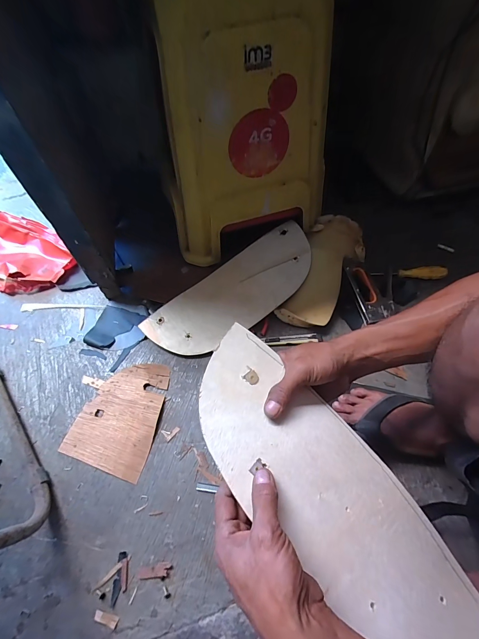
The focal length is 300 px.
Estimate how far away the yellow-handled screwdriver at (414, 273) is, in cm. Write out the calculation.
Edge pixels: (370, 273), (448, 273)
Physical size across the line of sight ≈ 18.3 cm
Size in pixels = 448 - 370 = 78 px
Distance = focal length * physical size / size in pixels = 300 * 18.3 / 78 = 70.4 cm
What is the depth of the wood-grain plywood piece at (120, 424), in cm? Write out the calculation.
Edge pixels: (158, 364), (109, 474)
Physical size across the line of sight ≈ 22.7 cm
Size in pixels = sqrt((158 - 109)^2 + (474 - 364)^2) = 120 px
Distance = focal length * physical size / size in pixels = 300 * 22.7 / 120 = 56.8 cm
